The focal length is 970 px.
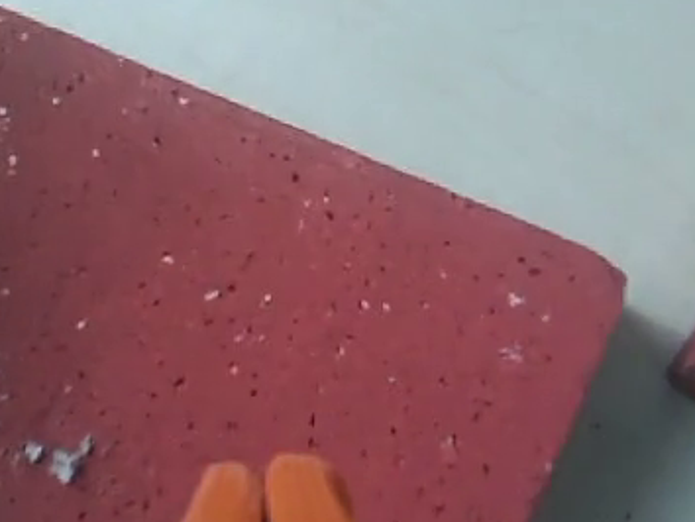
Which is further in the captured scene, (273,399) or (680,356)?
(680,356)

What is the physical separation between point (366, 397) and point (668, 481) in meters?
0.084

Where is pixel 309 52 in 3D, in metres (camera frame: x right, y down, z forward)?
(-0.011, -0.059, 0.275)

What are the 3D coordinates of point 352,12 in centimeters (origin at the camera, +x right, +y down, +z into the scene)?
(0.1, -7.0, 27.5)

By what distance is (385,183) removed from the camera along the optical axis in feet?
0.706

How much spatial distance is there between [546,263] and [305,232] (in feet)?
0.172

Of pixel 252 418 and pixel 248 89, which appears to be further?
pixel 248 89

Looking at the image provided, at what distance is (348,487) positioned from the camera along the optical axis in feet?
0.667

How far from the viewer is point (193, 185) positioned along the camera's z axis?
222mm

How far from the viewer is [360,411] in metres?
0.207

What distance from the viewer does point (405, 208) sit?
21.4cm

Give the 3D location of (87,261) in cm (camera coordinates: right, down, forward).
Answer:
(-6.0, 0.0, 22.1)

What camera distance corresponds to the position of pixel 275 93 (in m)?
0.275

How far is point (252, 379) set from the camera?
8.32 inches

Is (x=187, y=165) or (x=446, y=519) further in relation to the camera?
(x=187, y=165)

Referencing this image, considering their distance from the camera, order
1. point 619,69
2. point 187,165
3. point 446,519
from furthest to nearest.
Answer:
point 619,69, point 187,165, point 446,519

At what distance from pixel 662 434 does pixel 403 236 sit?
8.5cm

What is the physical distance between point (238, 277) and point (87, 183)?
0.043m

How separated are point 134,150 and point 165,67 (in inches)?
2.53

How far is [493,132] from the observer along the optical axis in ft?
0.863

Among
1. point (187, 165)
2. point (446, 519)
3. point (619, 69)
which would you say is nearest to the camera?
point (446, 519)

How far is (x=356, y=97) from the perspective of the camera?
0.271 metres

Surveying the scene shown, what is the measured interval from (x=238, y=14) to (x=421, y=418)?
0.451ft
